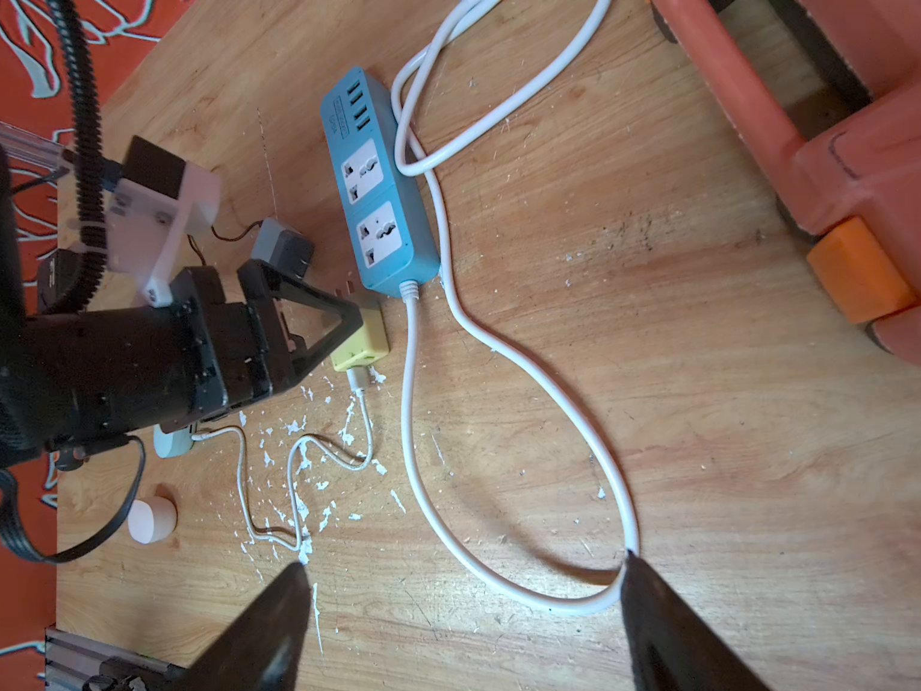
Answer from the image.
What is the true length of the long blue power strip, not its size in pixels?
1: 91mm 2: 162mm
=> 2: 162mm
